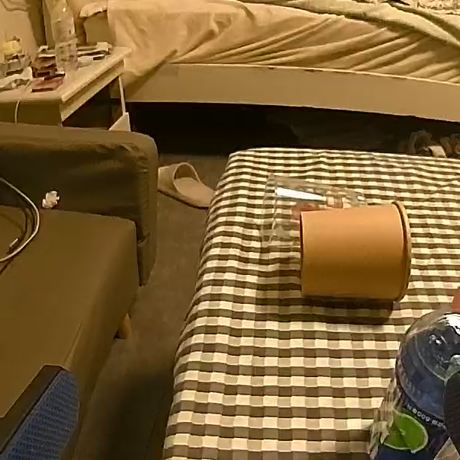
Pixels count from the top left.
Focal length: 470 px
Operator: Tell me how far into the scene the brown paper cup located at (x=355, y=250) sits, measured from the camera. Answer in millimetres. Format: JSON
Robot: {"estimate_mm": 368}
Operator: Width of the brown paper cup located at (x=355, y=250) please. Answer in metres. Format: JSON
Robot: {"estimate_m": 0.089}
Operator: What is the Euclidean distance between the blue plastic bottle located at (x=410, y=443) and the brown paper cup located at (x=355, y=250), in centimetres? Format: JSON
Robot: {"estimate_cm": 16.6}
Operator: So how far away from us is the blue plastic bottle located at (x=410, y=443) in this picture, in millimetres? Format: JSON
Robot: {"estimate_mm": 244}
